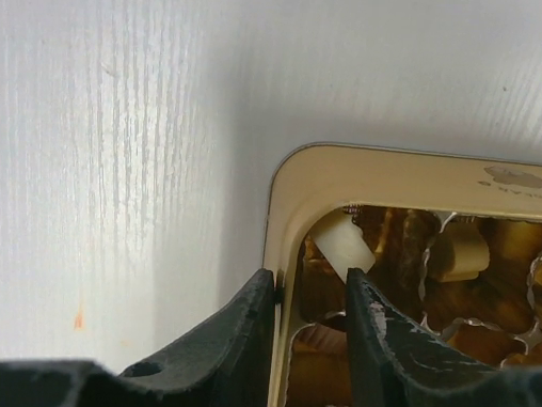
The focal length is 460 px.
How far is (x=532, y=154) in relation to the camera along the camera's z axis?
0.606 ft

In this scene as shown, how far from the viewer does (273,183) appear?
7.06 inches

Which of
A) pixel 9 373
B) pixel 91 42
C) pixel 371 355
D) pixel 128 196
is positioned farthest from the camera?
pixel 128 196

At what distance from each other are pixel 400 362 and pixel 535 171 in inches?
5.60

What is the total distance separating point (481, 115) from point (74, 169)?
156mm

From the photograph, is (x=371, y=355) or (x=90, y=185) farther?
(x=90, y=185)

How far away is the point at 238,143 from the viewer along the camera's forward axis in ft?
0.57

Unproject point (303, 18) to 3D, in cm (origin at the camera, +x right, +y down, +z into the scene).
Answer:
(1.2, -6.3, 16.0)

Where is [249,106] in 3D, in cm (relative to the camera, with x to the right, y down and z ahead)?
(-0.7, -3.5, 16.9)

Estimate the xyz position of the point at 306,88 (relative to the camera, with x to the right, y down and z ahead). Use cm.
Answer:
(1.3, -4.2, 16.8)

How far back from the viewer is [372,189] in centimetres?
14.0

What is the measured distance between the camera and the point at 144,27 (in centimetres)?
15.8

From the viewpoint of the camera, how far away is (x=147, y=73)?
0.535 feet

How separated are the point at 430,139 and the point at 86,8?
0.13 meters

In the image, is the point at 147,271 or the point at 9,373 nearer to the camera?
the point at 9,373

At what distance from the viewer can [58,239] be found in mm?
183

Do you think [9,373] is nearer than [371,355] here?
Yes

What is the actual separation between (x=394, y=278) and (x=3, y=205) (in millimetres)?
148

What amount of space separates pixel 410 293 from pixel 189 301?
3.62 inches

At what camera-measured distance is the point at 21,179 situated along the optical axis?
0.17 meters

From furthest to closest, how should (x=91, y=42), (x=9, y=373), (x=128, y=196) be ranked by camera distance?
(x=128, y=196)
(x=91, y=42)
(x=9, y=373)

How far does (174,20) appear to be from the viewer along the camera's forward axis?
0.517 ft

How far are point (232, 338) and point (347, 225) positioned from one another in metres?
0.08
